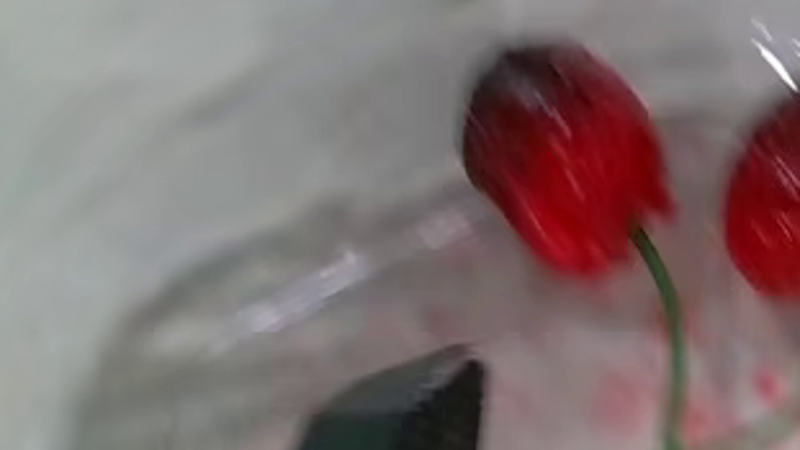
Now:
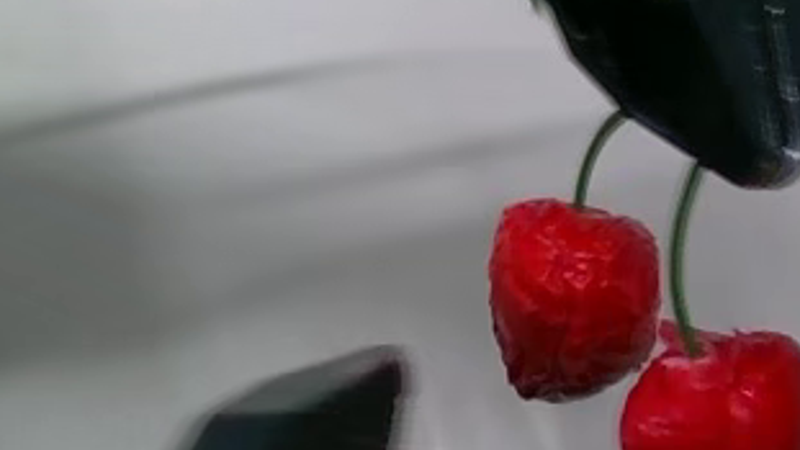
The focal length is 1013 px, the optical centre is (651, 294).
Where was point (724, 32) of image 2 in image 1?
moved
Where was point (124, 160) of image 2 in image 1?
out of view
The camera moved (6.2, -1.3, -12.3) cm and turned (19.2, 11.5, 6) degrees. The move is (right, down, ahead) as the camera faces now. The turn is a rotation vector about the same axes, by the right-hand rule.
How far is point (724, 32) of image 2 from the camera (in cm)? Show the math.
Same point in image 1: it moved, so can't triangulate
Estimated depth ≈ 9.4 cm
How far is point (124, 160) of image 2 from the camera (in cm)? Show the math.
Same point in image 1: out of view, so can't triangulate
Estimated depth ≈ 30.4 cm
